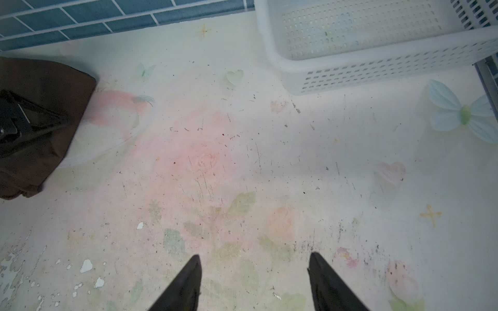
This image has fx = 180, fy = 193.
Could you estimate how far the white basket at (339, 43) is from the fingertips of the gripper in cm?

37.5cm

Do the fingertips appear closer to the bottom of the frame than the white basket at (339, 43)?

yes

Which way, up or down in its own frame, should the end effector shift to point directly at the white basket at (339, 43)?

up

